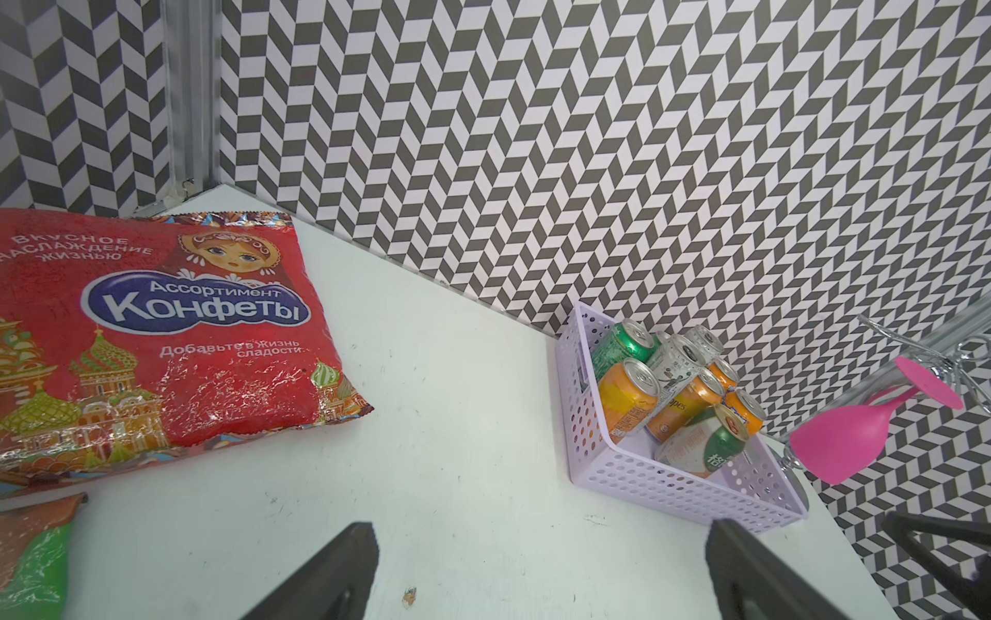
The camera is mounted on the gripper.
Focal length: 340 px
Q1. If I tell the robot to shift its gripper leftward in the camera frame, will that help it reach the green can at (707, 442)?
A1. no

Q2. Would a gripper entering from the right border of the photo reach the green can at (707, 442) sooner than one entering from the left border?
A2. yes

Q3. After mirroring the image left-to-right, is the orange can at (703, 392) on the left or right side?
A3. left

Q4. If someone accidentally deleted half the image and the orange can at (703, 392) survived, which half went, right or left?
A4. left

